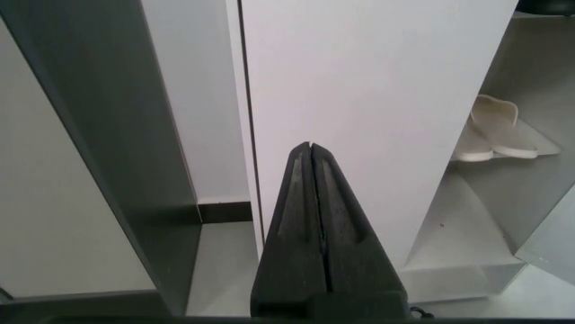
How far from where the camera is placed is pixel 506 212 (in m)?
0.603

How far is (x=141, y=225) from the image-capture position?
47.3 cm

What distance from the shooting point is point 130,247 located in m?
0.463

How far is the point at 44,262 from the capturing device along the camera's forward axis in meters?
0.467

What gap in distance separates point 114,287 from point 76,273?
68 millimetres

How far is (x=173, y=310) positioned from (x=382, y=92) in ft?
1.845

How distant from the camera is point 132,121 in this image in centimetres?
45.9

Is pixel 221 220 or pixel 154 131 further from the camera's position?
pixel 221 220

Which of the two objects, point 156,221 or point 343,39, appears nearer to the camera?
point 343,39

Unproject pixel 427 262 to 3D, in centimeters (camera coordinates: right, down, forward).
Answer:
(28.3, 18.8, 57.9)

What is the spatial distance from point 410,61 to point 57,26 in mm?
377

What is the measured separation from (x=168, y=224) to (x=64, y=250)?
6.81 inches

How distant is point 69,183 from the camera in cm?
37.4

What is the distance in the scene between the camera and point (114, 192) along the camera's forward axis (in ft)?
1.316

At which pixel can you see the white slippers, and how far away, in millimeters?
(499, 130), 505 millimeters

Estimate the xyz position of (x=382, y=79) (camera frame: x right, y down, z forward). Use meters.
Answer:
(0.109, -0.099, 0.327)

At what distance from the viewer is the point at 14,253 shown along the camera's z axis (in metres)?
0.448

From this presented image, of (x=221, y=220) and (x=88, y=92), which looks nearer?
(x=88, y=92)
